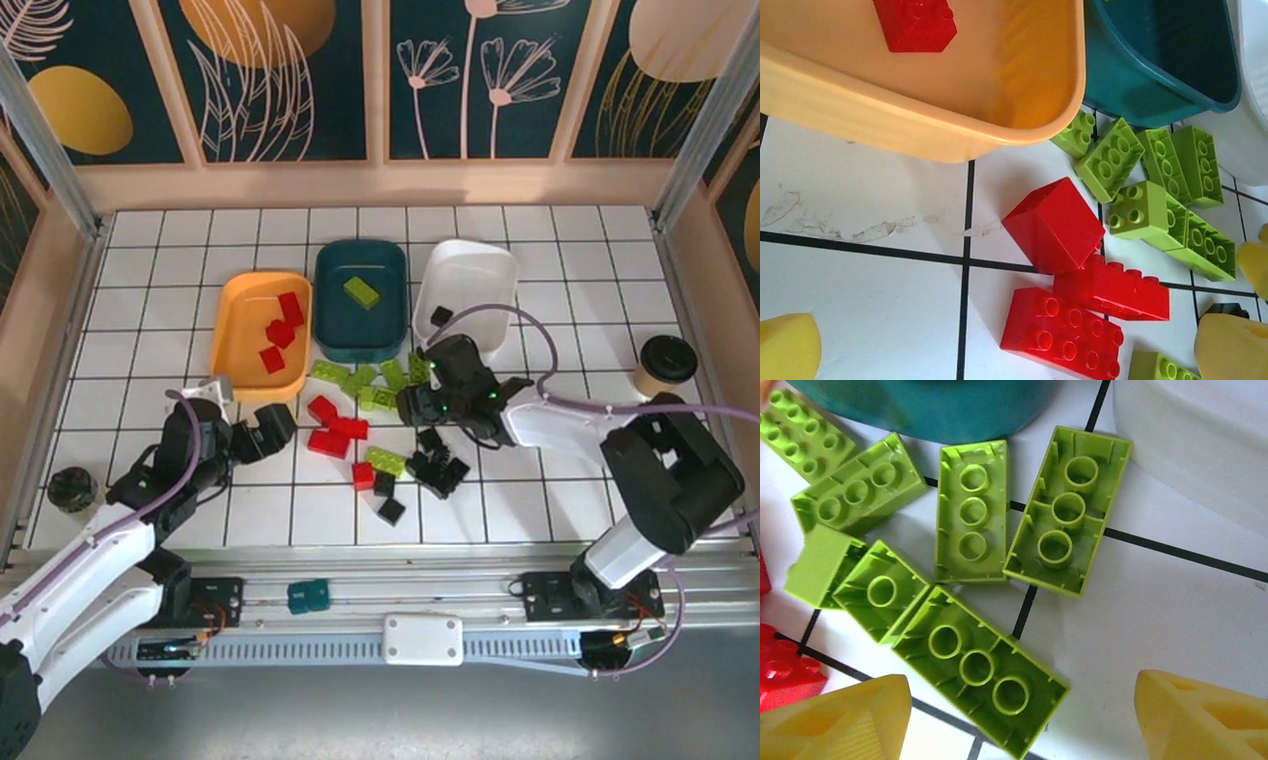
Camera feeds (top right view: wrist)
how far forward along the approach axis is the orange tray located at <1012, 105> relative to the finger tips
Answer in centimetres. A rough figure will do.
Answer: 14 centimetres
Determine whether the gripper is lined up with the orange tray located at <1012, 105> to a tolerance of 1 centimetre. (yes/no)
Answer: no
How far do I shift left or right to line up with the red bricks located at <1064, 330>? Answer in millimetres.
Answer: right 30 millimetres
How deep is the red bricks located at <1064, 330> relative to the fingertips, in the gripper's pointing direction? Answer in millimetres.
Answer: 72 millimetres
